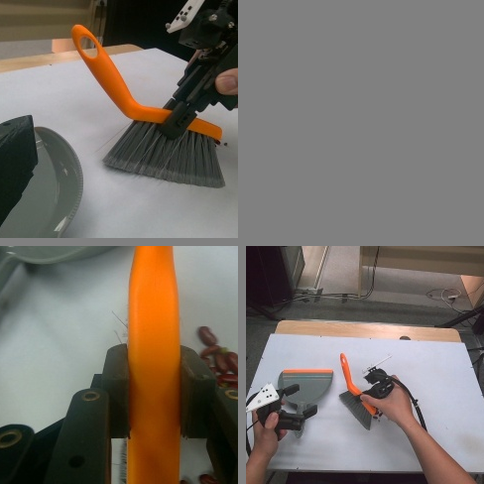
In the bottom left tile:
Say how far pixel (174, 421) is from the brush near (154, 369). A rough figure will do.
21mm.
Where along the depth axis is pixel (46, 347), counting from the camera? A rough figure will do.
197mm.
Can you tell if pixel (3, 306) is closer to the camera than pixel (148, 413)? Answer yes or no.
No.
